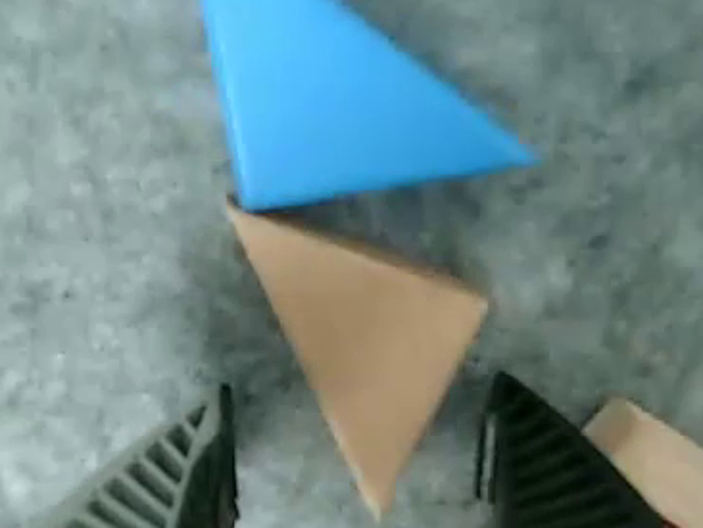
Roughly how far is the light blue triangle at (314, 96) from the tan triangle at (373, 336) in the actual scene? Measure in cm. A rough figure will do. approx 3 cm
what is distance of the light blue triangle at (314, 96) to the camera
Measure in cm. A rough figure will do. Somewhere near 10 cm.
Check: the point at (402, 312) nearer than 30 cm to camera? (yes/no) Yes.
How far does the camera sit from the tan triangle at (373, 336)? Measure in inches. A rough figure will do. Depth: 4 in.
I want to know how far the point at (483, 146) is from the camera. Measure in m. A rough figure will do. Somewhere near 0.10 m.
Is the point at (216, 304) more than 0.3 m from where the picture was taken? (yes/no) No.
